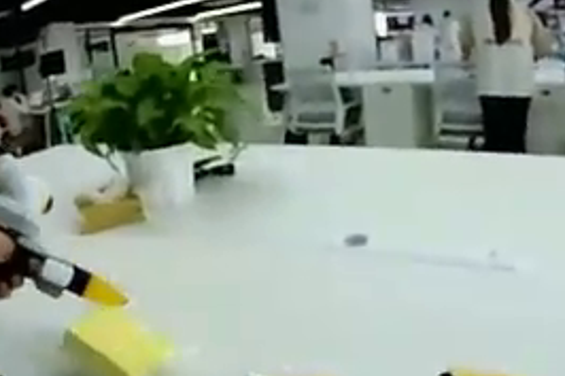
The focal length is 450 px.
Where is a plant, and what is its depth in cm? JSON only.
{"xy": [158, 105], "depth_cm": 85.0}
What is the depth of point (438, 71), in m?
2.959
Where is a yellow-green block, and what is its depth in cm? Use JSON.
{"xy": [115, 351], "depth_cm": 39.3}
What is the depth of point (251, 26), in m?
5.592
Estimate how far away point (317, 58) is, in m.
5.468
